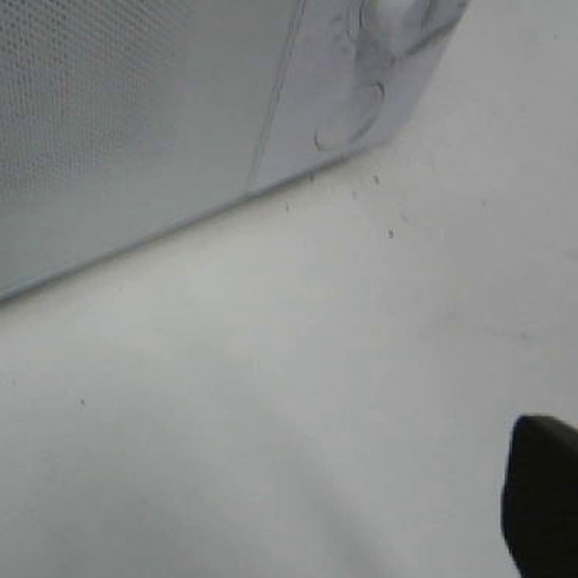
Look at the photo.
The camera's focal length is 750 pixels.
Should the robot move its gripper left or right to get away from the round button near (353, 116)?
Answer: left
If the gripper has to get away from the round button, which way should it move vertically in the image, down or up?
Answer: down
